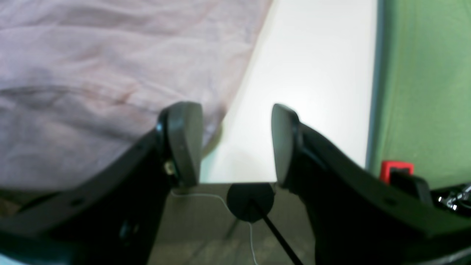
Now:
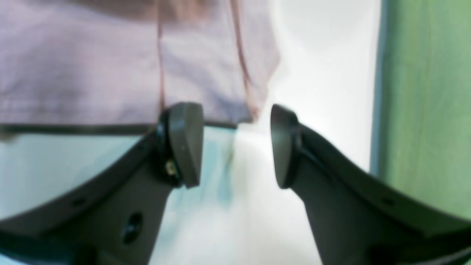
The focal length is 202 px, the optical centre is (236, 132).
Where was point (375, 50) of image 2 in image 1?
out of view
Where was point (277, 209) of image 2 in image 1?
[296, 63]
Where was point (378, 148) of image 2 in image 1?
[385, 13]
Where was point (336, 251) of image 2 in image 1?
on the gripper
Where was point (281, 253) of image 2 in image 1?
[300, 105]
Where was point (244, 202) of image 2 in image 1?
[266, 52]
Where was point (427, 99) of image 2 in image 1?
out of view
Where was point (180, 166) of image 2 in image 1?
on the gripper
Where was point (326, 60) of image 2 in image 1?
out of view
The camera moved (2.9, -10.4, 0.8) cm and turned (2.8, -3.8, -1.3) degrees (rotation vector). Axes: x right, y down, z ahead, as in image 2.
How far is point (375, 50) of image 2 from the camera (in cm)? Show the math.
Match in image 1: out of view, so can't triangulate
Depth by eye ≈ 15.8 cm
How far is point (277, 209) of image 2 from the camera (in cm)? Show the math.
Match in image 1: (296, 63)
Lens distortion: small
Without the rotation = (296, 63) rotated by (-2.8, 3.8, 1.3) degrees = (311, 74)
Disparity in y = 74 − 209 = -135 px
Pixels from centre = 74 − 132 = -58 px
Depth = (focal length × move down − pixels from centre × move ahead) / disparity = (202 × (-10.4) − (-58) × 0.8) / (-135) = (-2100.8 − (-46.4)) / (-135) = -2054.4 / (-135) = 15.2 cm
